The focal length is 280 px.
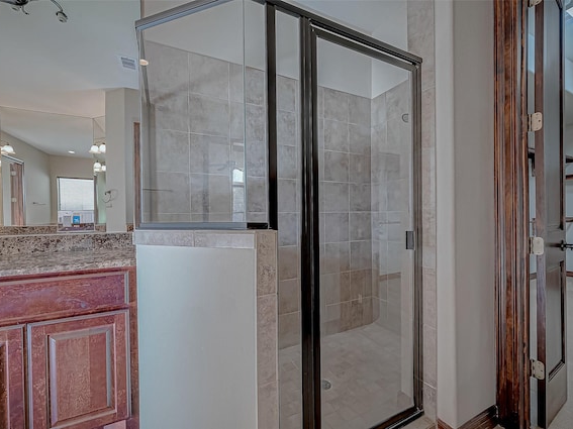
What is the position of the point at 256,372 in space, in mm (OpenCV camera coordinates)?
(-103, 540, 950)

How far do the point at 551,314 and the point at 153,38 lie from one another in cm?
264

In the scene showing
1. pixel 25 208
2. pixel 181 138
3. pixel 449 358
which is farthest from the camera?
pixel 181 138

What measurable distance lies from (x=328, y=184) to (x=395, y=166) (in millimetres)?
433

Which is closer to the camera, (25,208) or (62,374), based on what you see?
(62,374)

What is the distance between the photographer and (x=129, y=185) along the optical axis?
1.71 meters

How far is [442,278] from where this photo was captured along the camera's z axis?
1.32m

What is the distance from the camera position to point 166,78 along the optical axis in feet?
6.03

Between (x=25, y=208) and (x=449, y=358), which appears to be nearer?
(x=449, y=358)

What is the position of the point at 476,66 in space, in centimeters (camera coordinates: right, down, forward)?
(94, -73, 136)

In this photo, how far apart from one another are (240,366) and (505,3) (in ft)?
6.80

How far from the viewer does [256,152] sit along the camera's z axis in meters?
1.33

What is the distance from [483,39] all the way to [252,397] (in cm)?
192

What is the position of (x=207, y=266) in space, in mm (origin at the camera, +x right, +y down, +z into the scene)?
(-292, 195, 1041)

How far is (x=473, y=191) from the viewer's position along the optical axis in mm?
1338

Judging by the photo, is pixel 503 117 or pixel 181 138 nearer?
pixel 503 117

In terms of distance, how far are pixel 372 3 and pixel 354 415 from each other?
2.49 m

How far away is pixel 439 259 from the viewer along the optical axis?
52.3 inches

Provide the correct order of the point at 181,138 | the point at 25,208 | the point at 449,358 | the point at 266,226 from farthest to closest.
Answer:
the point at 181,138 > the point at 25,208 > the point at 449,358 > the point at 266,226

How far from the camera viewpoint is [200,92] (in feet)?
6.41

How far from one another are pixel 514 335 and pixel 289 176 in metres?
1.38

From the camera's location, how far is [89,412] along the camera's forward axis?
1.24m

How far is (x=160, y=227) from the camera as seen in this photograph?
50.0 inches
